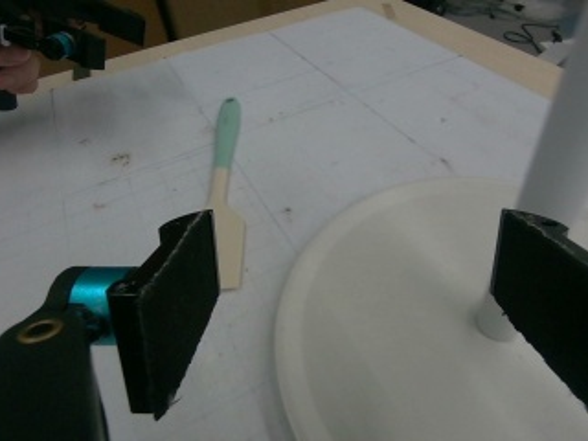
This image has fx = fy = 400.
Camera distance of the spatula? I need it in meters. 0.280
